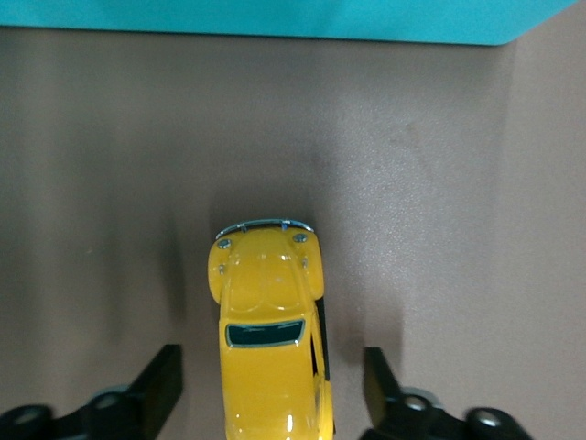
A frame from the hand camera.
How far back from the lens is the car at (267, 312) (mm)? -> 136 millimetres
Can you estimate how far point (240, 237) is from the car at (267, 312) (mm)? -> 33 millimetres
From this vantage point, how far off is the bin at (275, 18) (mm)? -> 135 millimetres
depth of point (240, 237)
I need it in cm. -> 14.9 centimetres
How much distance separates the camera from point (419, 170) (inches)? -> 6.3 inches
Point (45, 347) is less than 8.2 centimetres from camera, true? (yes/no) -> no
